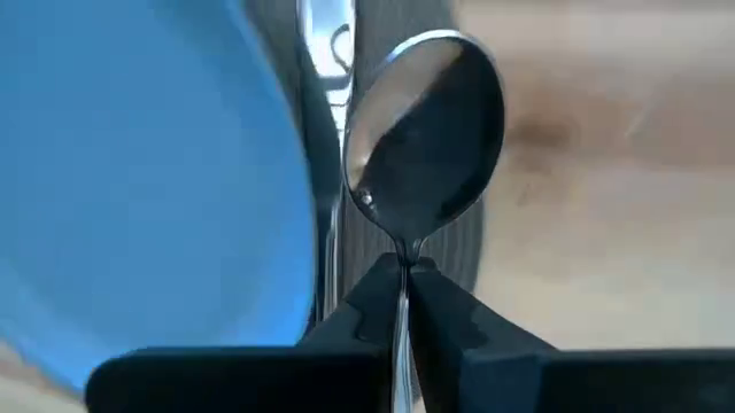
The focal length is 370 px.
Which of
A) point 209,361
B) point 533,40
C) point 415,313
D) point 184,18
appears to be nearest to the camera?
point 209,361

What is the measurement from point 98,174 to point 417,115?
6.78 inches

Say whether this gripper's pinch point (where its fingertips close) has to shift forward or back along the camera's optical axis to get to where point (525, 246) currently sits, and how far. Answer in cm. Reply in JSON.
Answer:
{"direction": "forward", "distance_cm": 2.6}

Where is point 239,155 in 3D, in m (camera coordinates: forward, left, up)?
(0.155, 0.053, 0.022)

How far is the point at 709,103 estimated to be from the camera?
4.11 inches

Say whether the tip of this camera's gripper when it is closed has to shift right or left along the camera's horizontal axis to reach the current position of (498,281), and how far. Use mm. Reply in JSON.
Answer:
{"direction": "right", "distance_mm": 40}

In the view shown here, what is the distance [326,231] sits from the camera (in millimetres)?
153

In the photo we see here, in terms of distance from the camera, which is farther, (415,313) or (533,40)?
(533,40)

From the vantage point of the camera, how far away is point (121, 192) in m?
0.18

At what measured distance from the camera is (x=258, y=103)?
0.14 metres

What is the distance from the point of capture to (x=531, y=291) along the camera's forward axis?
141mm

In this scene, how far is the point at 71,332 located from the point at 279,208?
0.19 m

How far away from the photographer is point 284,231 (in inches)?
6.25

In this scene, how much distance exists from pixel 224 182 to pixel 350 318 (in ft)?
0.38

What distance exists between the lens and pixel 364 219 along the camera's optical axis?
0.478ft

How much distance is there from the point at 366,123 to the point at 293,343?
11.5 centimetres

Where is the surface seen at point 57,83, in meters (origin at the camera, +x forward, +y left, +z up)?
(0.171, 0.144, 0.058)

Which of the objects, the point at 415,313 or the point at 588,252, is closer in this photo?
the point at 415,313

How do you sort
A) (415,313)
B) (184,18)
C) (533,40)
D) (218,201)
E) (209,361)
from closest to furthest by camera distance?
1. (209,361)
2. (415,313)
3. (533,40)
4. (184,18)
5. (218,201)

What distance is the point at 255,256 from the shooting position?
0.17 metres

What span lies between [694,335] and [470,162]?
4.15 inches

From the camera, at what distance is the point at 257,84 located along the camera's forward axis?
0.14 metres

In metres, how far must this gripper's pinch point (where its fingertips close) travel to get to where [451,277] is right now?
0.05

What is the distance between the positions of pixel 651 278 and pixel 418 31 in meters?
0.12

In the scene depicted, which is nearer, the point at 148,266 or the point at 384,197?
the point at 384,197

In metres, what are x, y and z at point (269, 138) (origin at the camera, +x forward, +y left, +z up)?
(0.145, 0.038, 0.027)

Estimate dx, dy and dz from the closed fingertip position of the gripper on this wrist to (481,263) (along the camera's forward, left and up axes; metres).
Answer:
(0.034, -0.033, -0.003)
